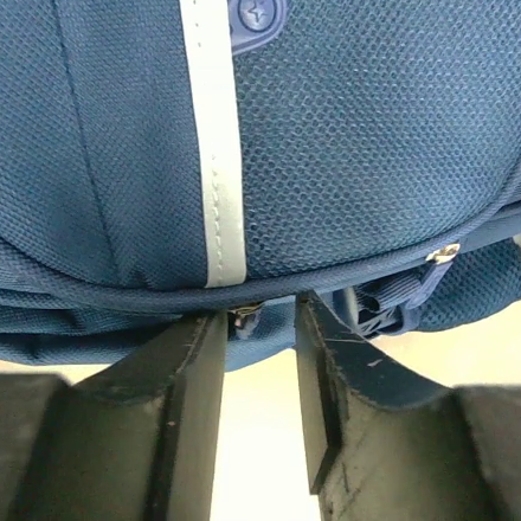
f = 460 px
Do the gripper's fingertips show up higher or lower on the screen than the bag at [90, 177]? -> lower
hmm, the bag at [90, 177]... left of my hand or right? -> left
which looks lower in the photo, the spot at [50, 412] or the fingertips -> the spot at [50, 412]
